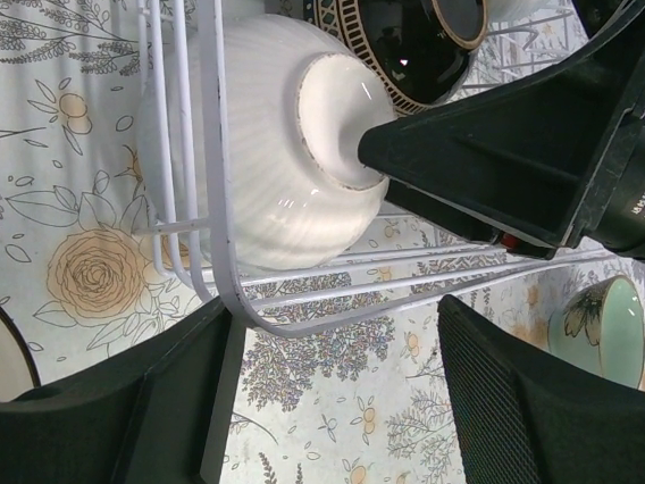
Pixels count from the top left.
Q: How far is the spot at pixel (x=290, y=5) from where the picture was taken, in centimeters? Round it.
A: Estimated at 29 cm.
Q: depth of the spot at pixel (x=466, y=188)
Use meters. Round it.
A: Approximately 0.17 m.
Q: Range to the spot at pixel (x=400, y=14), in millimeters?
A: 238 mm or so.
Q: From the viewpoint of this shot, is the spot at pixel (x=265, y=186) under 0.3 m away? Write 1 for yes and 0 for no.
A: 1
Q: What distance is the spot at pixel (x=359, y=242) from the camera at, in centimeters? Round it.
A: The depth is 31 cm.
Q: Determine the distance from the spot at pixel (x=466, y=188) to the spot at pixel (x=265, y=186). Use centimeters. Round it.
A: Looks like 7 cm.
